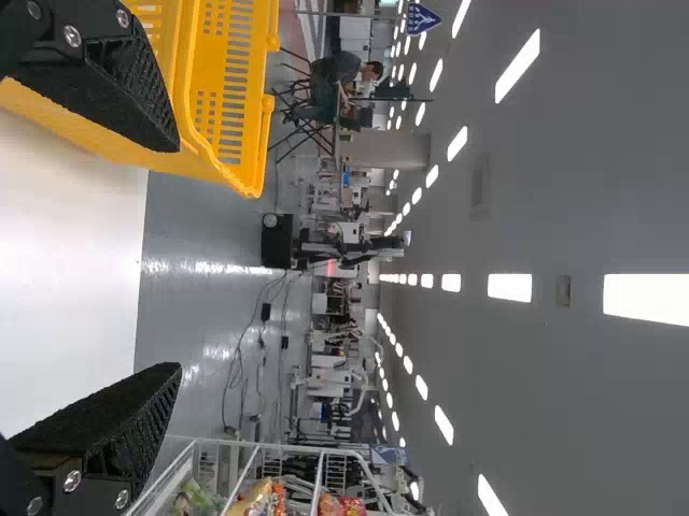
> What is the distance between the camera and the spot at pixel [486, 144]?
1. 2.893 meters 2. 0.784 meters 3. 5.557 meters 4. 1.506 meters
3
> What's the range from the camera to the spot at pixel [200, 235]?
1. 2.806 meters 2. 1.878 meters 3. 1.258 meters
1
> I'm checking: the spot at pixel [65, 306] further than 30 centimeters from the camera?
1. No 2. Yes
2
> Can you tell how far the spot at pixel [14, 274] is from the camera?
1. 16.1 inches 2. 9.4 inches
1
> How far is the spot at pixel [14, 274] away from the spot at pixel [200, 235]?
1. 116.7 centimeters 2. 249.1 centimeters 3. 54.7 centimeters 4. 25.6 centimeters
2
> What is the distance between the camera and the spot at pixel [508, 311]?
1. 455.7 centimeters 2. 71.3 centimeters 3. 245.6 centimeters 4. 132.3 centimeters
1
